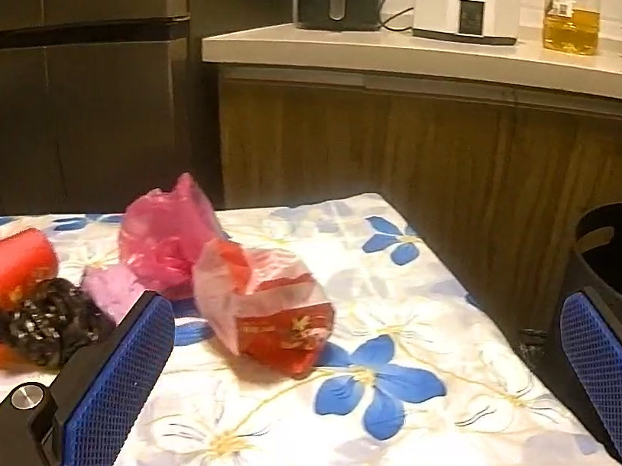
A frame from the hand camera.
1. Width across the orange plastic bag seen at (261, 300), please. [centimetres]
Roughly 9.8 centimetres.
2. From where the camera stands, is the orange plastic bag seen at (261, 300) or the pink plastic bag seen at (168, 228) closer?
The orange plastic bag.
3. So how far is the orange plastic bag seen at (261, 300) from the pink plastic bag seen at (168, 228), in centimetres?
Roughly 11.0 centimetres.
